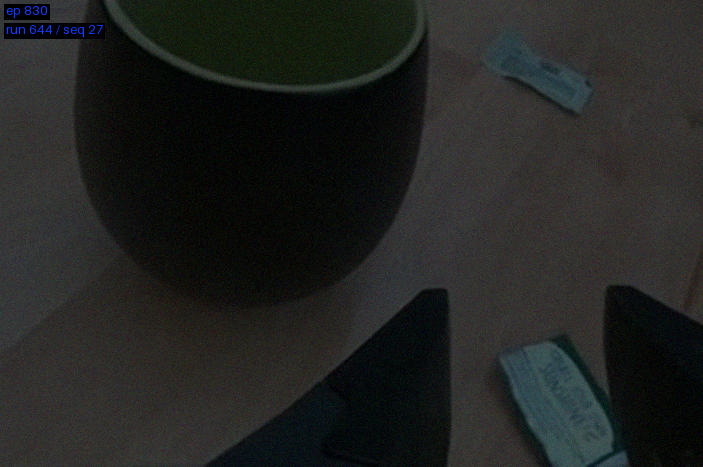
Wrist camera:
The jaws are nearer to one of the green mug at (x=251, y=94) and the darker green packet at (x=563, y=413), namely the green mug.
